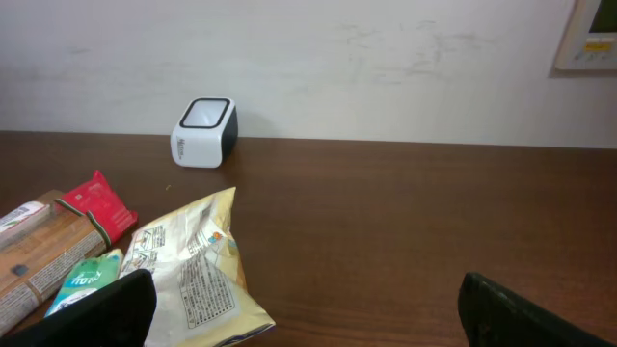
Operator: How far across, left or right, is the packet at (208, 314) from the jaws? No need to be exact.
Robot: 3 in left
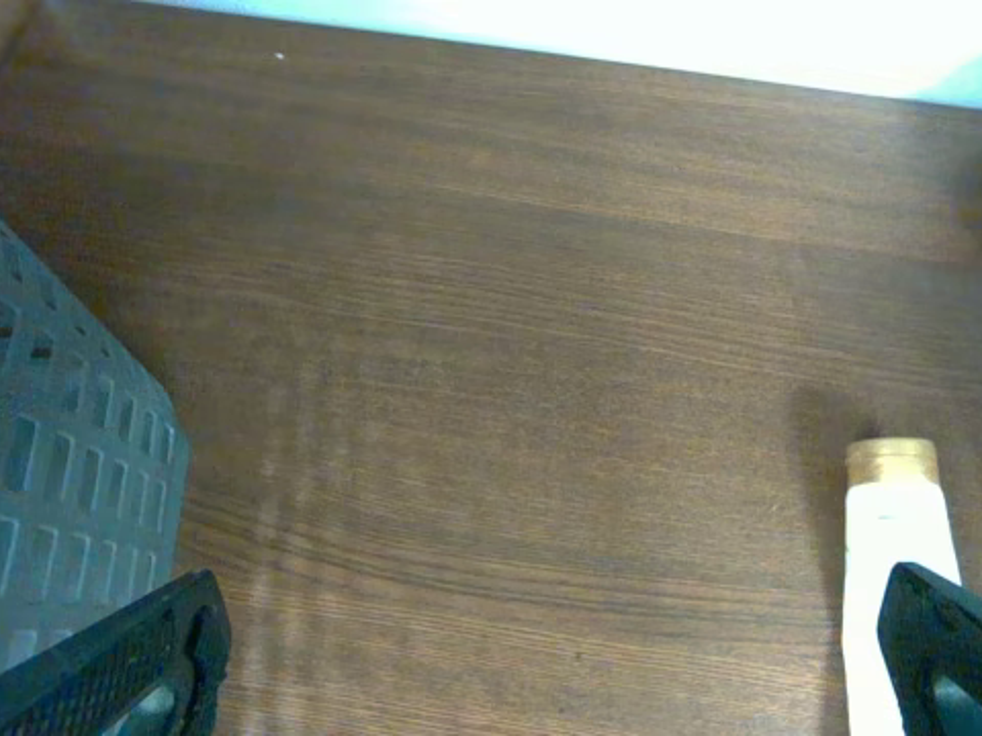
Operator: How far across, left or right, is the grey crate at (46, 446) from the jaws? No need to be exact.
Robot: 8 in left
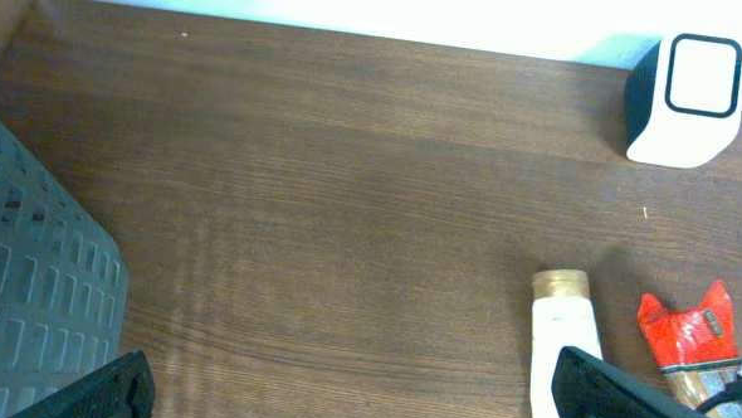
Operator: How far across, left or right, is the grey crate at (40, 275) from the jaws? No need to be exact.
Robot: 8 in left
